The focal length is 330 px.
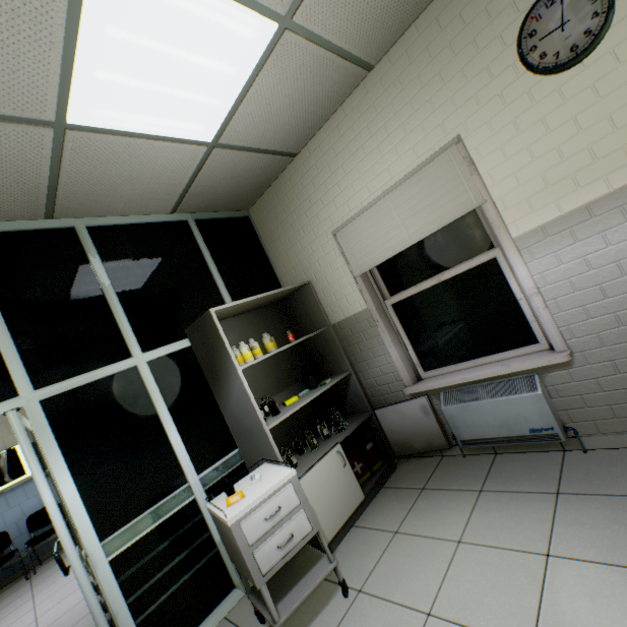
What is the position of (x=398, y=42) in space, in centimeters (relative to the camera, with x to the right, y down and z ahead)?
(64, -202, 245)

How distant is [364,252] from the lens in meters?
3.04

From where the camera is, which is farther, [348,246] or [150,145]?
[348,246]

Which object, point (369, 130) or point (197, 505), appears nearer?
point (197, 505)

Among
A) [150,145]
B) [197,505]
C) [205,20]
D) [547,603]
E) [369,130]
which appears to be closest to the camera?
[547,603]

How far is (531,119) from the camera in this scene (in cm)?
207

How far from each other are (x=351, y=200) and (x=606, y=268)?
6.43 feet

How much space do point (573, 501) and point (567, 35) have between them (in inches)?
107

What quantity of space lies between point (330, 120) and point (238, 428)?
2.85m

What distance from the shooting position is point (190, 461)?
103 inches

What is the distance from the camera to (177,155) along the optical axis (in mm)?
2527

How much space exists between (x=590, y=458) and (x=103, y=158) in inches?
155

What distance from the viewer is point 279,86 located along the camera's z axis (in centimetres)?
234

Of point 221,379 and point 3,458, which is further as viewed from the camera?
point 3,458

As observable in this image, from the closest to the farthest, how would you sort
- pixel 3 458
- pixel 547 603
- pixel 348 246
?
pixel 547 603 → pixel 348 246 → pixel 3 458

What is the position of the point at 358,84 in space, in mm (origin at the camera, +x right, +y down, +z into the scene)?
(367, -1877, 2695)

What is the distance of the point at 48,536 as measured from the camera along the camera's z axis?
5.49 metres

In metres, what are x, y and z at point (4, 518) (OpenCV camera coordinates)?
(-5.44, 3.62, 5.71)

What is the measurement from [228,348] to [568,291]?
2.44 metres

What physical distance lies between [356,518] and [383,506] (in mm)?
257

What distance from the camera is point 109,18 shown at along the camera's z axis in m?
1.50

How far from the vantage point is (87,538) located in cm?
207

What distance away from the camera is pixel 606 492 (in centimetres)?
192
